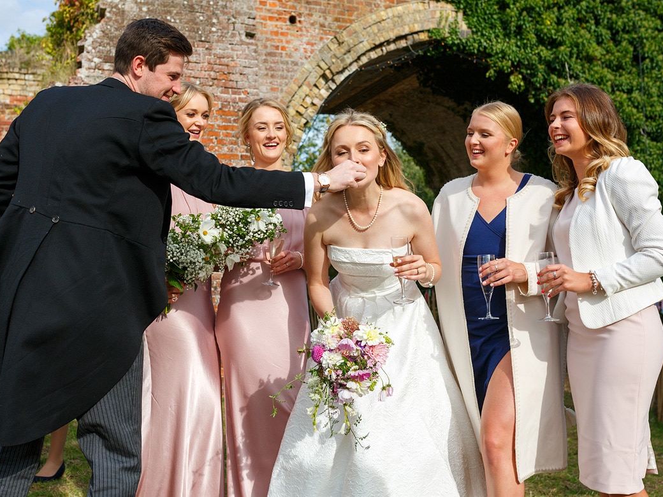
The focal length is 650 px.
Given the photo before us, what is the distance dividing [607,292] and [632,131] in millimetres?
8849

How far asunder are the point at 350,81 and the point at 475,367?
32.0ft

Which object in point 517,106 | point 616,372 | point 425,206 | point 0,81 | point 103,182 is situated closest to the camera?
point 103,182

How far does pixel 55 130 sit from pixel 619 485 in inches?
123

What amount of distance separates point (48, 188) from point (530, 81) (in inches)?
410

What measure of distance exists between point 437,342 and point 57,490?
11.1 ft

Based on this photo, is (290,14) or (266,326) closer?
(266,326)

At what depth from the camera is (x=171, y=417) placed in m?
3.97

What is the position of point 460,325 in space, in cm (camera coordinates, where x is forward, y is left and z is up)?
(386, -76, -45)

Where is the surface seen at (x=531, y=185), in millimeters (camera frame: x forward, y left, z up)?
(3828, -1162, 365)

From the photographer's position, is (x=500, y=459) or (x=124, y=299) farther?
(x=500, y=459)

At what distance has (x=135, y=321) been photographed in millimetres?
2862

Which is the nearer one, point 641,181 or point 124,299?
point 124,299

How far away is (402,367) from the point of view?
3611 millimetres

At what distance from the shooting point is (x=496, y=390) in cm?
365

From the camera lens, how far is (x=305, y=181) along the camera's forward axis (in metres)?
3.05

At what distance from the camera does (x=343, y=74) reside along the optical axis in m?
10.8

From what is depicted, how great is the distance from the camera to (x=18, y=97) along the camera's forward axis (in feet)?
32.7

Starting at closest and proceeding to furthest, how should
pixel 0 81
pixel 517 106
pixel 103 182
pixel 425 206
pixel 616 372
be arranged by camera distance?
pixel 103 182, pixel 616 372, pixel 425 206, pixel 0 81, pixel 517 106

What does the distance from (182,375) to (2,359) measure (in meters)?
1.42

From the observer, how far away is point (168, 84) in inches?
119

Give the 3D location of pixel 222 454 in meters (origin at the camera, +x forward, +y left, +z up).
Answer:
(4.11, 0.69, -1.30)

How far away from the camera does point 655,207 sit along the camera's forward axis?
10.8 feet
